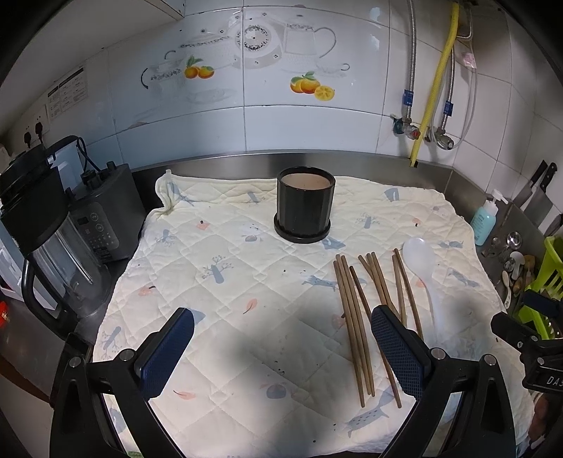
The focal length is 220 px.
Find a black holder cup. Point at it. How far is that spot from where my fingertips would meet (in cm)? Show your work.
Where the fingertips would meet: pixel (281, 301), depth ≈ 13.1 cm
Black holder cup: pixel (299, 191), depth ≈ 33.7 cm
Forward = object depth − fingertip depth = 33.7 − 13.1 = 20.6 cm
Right of the fingertips ≈ 2.9 cm
Down from the fingertips ≈ -11.9 cm
Distance = √(forward² + right² + down²) = √(20.6² + 2.9² + (-11.9)²) = 24.0 cm
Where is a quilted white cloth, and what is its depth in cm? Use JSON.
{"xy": [263, 381], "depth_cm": 22.4}
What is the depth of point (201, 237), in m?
0.41
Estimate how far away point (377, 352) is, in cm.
24.5
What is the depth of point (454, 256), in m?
0.37
